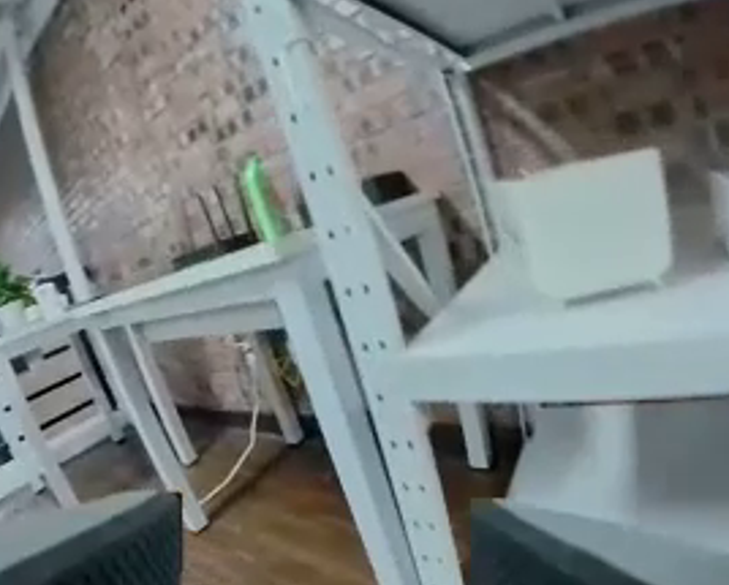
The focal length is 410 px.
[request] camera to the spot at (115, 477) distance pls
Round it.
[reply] Close to 154 centimetres.
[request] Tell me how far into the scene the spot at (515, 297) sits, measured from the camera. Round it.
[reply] Somewhere near 48 centimetres.
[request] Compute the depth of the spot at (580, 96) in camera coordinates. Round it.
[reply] Roughly 76 centimetres.
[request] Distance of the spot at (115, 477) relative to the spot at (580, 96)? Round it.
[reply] 211 centimetres or so.
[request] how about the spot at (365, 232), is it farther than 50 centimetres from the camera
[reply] Nope
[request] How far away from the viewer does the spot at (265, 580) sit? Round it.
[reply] I'd estimate 87 centimetres.
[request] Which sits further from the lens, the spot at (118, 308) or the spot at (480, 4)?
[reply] The spot at (118, 308) is more distant.
